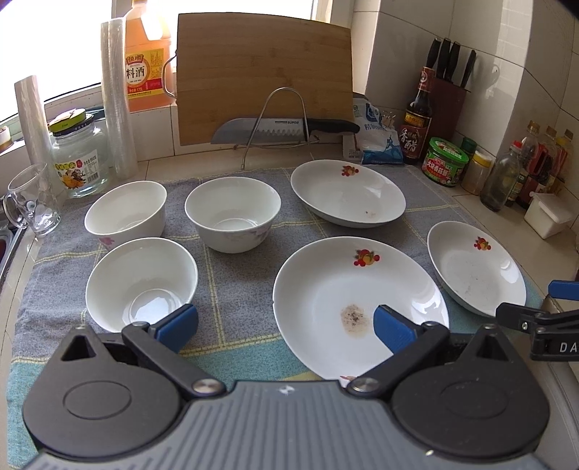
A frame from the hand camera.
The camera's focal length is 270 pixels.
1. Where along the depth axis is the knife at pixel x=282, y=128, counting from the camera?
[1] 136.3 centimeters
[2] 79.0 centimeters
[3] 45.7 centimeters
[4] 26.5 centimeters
3
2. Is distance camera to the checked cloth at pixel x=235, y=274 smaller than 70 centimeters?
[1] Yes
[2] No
1
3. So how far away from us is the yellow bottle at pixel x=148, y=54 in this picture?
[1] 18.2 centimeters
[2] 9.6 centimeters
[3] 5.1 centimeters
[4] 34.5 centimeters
4
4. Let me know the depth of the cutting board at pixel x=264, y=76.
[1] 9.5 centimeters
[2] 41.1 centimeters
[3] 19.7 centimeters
2
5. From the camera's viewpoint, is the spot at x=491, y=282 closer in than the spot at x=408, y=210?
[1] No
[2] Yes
2
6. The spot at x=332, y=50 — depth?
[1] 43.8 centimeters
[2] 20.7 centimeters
1
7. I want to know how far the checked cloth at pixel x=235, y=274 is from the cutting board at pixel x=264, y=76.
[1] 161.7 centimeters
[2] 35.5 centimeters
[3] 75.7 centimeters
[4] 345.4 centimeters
2
